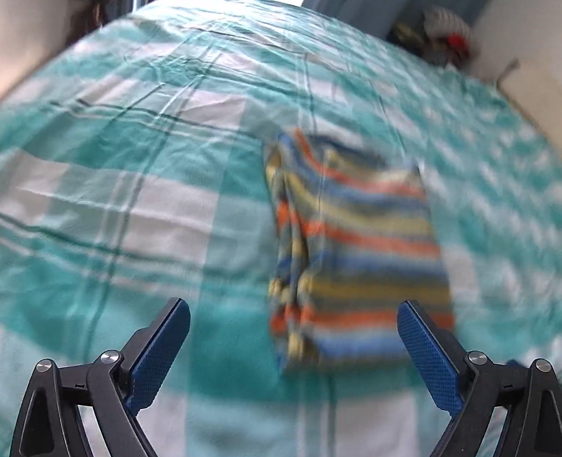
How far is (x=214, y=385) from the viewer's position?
14.8 cm

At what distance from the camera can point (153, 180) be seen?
0.731ft

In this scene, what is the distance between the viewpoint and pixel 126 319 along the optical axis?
15.6cm

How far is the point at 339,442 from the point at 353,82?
628mm

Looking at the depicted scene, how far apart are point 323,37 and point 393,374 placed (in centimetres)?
94.6

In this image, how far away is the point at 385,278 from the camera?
0.240 metres

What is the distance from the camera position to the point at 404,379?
18.1 centimetres

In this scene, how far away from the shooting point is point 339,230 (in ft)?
0.836

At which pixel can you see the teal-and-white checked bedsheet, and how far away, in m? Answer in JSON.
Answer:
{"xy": [79, 181], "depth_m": 0.197}

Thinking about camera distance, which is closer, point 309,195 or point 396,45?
point 309,195

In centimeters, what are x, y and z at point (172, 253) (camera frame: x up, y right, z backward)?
(-1.9, -8.4, -19.4)

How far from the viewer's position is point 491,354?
0.225 metres

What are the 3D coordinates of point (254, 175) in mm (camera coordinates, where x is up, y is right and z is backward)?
(53, -27, -263)

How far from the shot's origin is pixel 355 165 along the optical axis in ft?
1.067

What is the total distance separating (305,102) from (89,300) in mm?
381

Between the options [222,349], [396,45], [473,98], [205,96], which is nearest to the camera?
[222,349]

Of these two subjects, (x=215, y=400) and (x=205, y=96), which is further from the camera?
(x=205, y=96)

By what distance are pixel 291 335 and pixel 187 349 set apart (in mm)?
74
